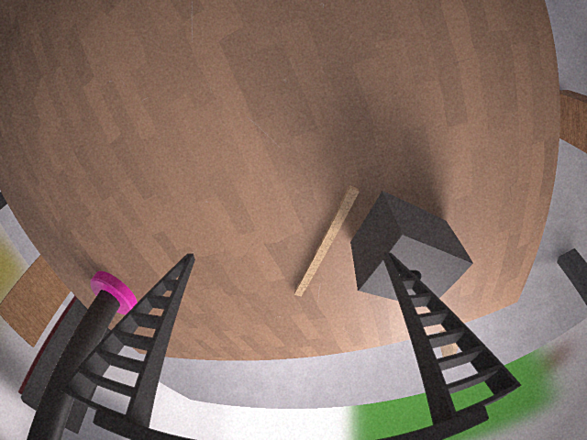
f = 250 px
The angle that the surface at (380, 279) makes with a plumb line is 90 degrees.
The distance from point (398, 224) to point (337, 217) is 6.3 centimetres.
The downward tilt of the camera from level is 56 degrees.
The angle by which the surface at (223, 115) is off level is 0 degrees.
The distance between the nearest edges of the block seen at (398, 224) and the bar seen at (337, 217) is 1.8 centimetres.
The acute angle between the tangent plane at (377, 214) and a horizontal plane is 90 degrees.
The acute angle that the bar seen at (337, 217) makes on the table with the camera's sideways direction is 72 degrees.
